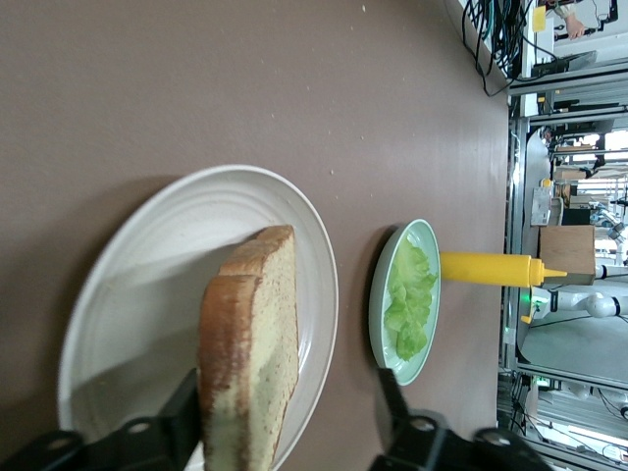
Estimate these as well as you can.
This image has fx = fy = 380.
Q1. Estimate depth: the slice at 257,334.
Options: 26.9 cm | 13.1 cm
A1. 13.1 cm

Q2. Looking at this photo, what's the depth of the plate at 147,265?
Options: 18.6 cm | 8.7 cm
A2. 18.6 cm

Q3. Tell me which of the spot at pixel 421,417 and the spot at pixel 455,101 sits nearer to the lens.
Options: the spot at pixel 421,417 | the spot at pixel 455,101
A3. the spot at pixel 421,417

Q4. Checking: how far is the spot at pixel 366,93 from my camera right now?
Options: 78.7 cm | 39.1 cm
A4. 39.1 cm

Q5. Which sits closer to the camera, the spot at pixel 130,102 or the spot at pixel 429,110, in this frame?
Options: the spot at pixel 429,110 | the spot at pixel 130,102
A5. the spot at pixel 130,102

